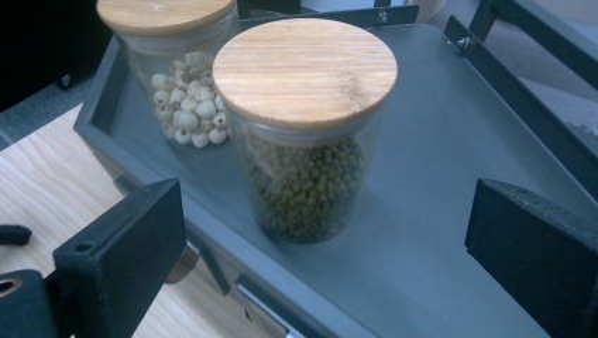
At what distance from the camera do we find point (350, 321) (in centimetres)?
11.0

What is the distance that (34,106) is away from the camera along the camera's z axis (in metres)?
1.118

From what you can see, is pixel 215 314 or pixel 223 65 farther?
pixel 215 314

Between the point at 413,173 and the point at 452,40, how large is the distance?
5.93 inches

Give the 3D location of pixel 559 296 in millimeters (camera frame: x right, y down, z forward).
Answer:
(55, 27, 65)

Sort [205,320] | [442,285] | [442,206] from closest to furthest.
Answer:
[442,285] → [442,206] → [205,320]

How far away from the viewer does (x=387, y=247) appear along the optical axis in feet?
0.486

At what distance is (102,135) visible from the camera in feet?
0.560

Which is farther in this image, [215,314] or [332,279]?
[215,314]

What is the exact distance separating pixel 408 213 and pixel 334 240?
0.138 feet

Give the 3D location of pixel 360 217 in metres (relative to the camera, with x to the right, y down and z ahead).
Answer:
(0.032, 0.025, 0.158)

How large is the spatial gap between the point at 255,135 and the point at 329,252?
76 mm

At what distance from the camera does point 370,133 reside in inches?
4.06

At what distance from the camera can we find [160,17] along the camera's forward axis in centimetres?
13.1

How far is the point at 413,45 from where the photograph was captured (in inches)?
10.06

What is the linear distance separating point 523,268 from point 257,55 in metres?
0.099

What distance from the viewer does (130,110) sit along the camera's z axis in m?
0.208

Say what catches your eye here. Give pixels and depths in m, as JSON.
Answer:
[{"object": "grey tray", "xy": [439, 211], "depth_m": 0.160}]
